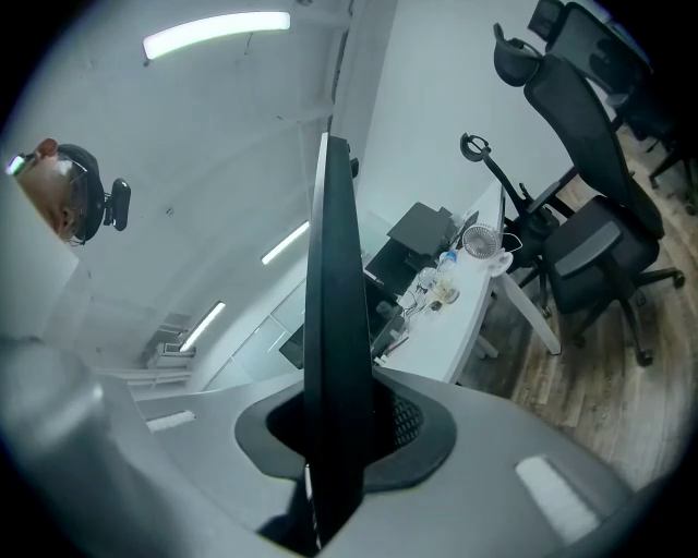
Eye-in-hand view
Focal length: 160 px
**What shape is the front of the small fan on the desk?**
The front of the fan is round.

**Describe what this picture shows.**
A fisheye view of an office with black chairs, a cluttered white desk, ceiling lights, a wooden-looking floor and part of a person's head wearing some gear at the left.

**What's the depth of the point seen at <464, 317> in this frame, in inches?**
about 19 inches

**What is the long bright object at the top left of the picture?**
It is a ceiling light that is switched on.

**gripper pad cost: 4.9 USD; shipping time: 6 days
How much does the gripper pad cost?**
The gripper pad costs 4.9 USD.

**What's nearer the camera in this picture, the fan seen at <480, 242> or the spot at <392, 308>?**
the fan seen at <480, 242>

